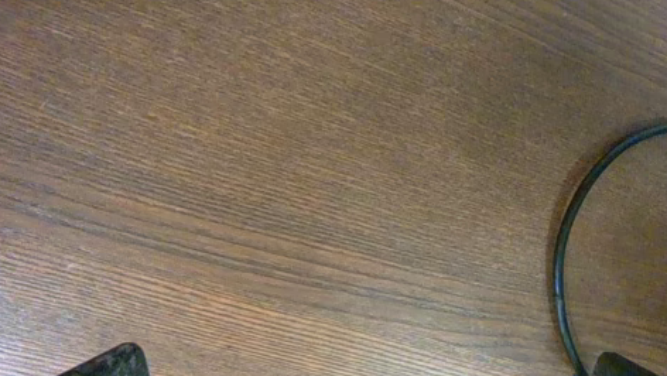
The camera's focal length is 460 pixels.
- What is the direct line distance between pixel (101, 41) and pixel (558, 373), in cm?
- Approximately 29 cm.
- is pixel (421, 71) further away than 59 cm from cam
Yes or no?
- no
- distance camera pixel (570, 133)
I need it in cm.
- Depth: 25 cm.
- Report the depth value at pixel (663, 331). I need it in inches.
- 10 in.
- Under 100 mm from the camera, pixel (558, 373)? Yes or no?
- no
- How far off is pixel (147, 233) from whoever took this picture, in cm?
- 22 cm, roughly.
